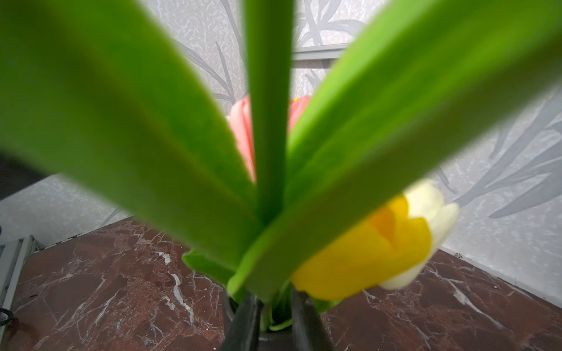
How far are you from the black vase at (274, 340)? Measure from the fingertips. About 4.6 centimeters
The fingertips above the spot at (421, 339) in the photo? Yes
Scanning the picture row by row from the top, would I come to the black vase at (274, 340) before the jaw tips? No
